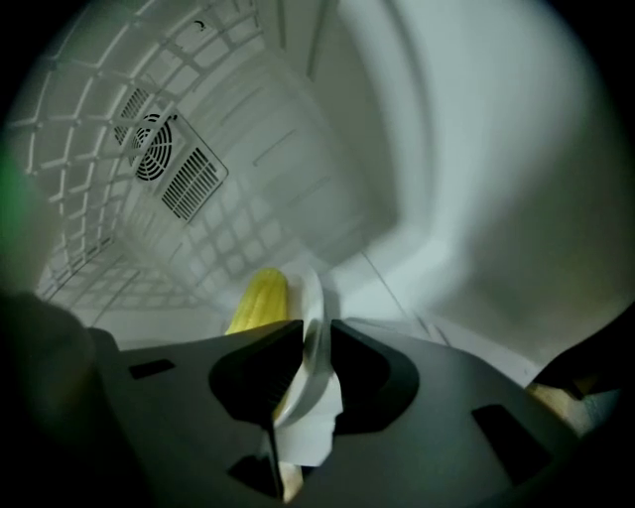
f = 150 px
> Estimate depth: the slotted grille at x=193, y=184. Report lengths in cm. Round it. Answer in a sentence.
From the lens, the slotted grille at x=193, y=184 is about 14 cm away.
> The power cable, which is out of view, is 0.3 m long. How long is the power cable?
0.3 m
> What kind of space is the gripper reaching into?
A white, enclosed compartment
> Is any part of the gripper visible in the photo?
Yes, its dark body and fingers are visible at the bottom.
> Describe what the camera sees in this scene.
A dark gripper reaches into a white, box-like interior with a slotted vent panel on the far side and a white wire rack or basket on the left. A ridged yellow object is just beyond the gripper's fingers, next to something white between them.
